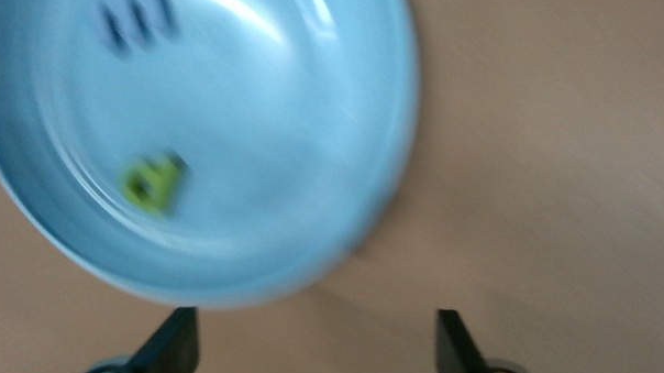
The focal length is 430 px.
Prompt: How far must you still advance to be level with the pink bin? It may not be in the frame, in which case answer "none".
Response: none

Prompt: Which way, and how far, should the hand shift sideways to be centered on the green letter seen at column 154, row 182? It may not be in the frame, in which case answer "none".
Response: Left: 7.8 cm

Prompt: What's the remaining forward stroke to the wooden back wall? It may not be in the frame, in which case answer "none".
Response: none

